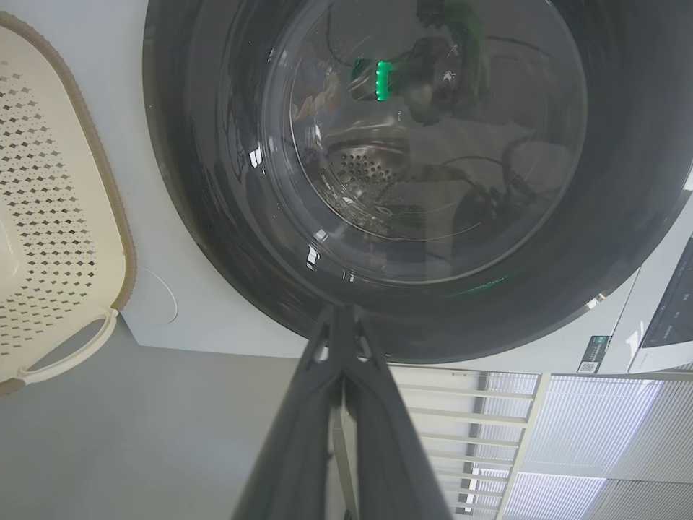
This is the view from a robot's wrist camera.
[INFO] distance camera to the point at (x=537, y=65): 282 mm.
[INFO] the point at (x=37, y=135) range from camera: 355 mm.
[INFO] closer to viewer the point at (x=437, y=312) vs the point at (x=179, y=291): The point at (x=437, y=312).
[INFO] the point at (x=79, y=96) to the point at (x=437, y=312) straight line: 428 mm.
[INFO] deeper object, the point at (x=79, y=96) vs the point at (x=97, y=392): The point at (x=97, y=392).
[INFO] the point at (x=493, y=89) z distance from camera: 300 mm.
